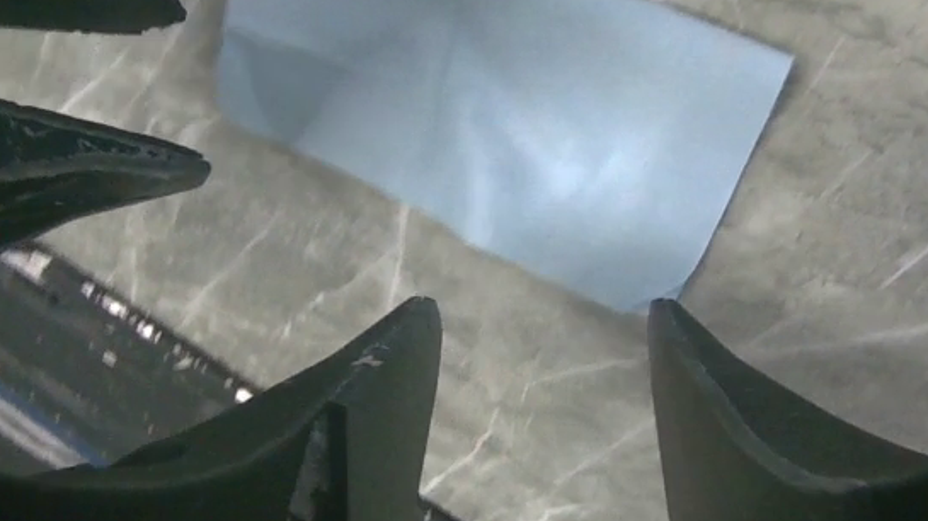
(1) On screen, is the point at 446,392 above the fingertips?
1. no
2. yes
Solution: 1.
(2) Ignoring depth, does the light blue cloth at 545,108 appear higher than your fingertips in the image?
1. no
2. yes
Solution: 2.
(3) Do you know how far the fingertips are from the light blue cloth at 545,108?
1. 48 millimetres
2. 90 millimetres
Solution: 1.
